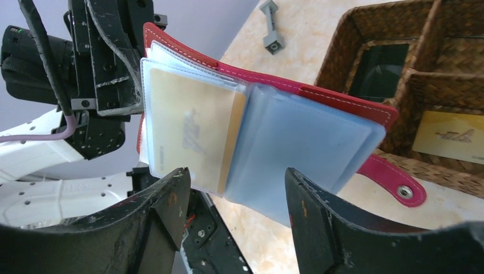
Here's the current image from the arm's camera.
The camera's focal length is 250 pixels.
- If an object at the centre and the gold card at column 449, row 137 were listed from left to right, would the gold card at column 449, row 137 be listed before or after the centre object?
A: after
B: before
- A: after
- Sweeping right in the camera image, does the gripper travel away from or toward the gold card at column 449, row 137?
A: toward
B: away from
- A: toward
- Which way must the camera pan, left or right, for the wicker basket at column 438, row 25 to leave the frame without ever passing the middle?
A: right
B: left
- B: left
